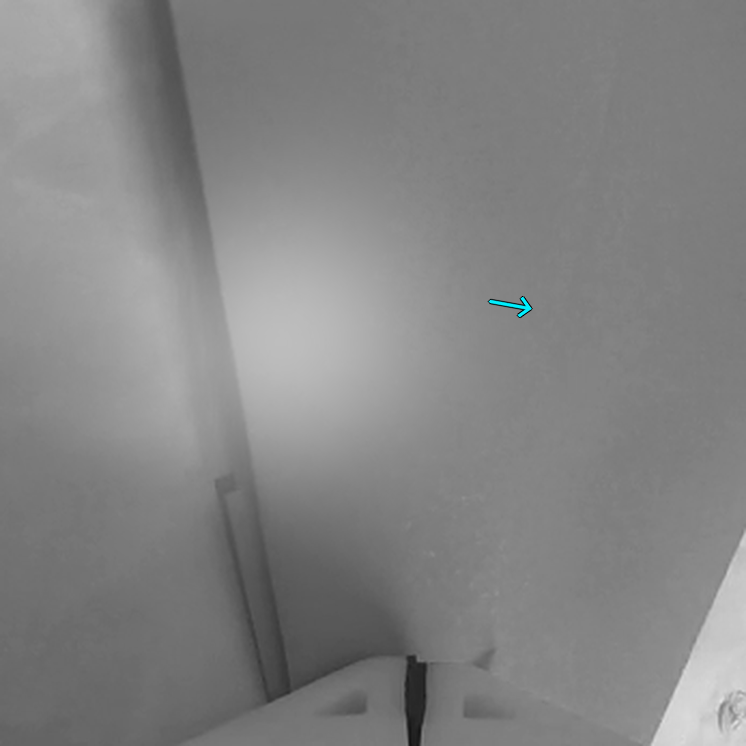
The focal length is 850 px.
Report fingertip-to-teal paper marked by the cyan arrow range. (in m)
Around 0.047 m
